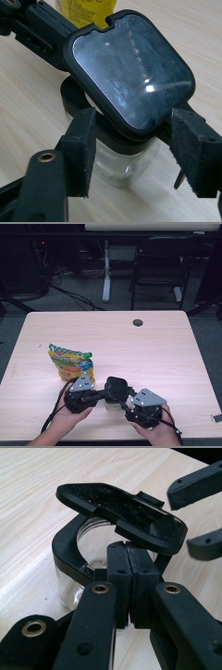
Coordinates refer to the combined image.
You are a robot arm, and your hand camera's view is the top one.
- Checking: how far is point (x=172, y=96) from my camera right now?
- Maybe 0.128 m.
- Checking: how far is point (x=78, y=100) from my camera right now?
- Maybe 0.125 m.
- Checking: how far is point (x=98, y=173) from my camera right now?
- Maybe 0.187 m.
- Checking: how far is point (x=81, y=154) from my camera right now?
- Maybe 0.072 m.
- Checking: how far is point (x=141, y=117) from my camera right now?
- Maybe 0.119 m.
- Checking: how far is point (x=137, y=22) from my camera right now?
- Maybe 0.139 m.
